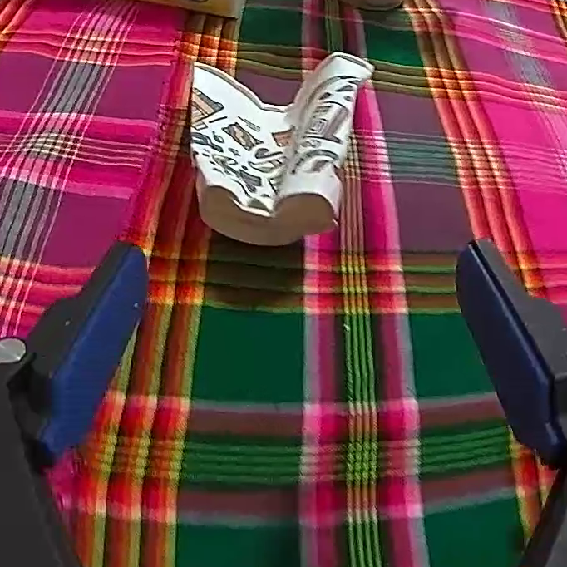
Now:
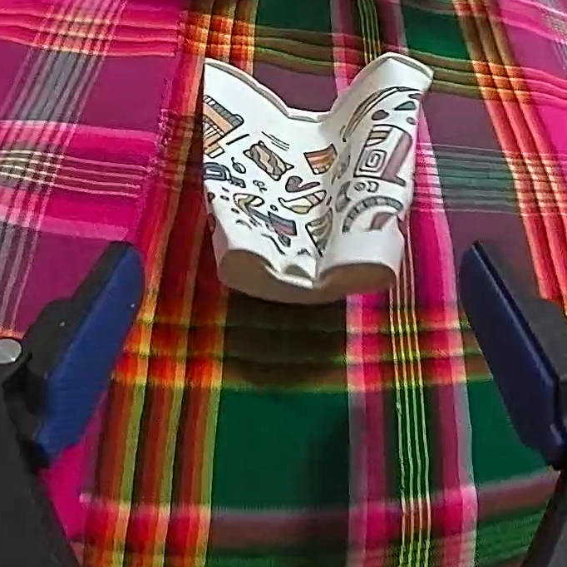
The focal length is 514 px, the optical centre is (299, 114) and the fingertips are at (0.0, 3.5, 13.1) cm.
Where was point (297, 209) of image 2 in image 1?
[263, 169]
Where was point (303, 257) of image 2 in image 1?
[265, 198]
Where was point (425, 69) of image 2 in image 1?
[367, 65]
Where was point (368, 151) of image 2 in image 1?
[314, 120]
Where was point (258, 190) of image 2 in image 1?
[233, 155]
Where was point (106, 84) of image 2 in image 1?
[116, 86]
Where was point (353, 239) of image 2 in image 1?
[299, 178]
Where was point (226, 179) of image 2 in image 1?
[207, 144]
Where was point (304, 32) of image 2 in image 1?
[279, 47]
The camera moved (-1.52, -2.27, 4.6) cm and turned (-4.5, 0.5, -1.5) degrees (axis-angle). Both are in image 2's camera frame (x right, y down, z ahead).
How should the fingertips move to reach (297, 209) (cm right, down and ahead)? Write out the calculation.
In image 1: (263, 169)
Lens distortion: small
Without the rotation = (263, 169) rotated by (4.5, -0.5, 1.5) degrees = (258, 127)
Parallax in y = 127 - 209 = -82 px
Pixels from centre = 127 - 114 = 13 px
Depth = (focal length * move down - pixels from centre * move ahead) / parallax = (514 * (-2.27) - 13 * 4.6) / (-82) = (-1166.78 - 59.8) / (-82) = -1226.58 / (-82) = 15.0 cm
Right of the camera = (x - centre x) * depth / focal length = (297 - 299) * 15.0 / 514 = -0.1 cm
Down from the camera = (y - centre y) * depth / focal length = (209 - 114) * 15.0 / 514 = 2.8 cm
From the fingertips = (right, down, depth) - fingertips = (-0.1, 2.8, 15.0) - (0.0, 3.5, 13.1) = (-0.1, -0.7, 1.9) cm
Would closing now pinch that exact spot? no
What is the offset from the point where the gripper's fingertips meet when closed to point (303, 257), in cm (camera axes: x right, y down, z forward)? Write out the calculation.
In image 1: (265, 198)
Lens distortion: small
Without the rotation = (265, 198) rotated by (4.5, -0.5, 1.5) degrees = (259, 156)
Parallax in y = 156 - 257 = -101 px
Pixels from centre = 156 - 114 = 42 px
Depth = (focal length * move down - pixels from centre * move ahead) / parallax = (514 * (-2.27) - 42 * 4.6) / (-101) = (-1166.78 - 193.2) / (-101) = -1359.98 / (-101) = 13.5 cm
Right of the camera = (x - centre x) * depth / focal length = (303 - 299) * 13.5 / 514 = 0.1 cm
Down from the camera = (y - centre y) * depth / focal length = (257 - 114) * 13.5 / 514 = 3.8 cm
From the fingertips = (right, down, depth) - fingertips = (0.1, 3.8, 13.5) - (0.0, 3.5, 13.1) = (0.1, 0.3, 0.4) cm
Would closing now pinch that exact spot? yes
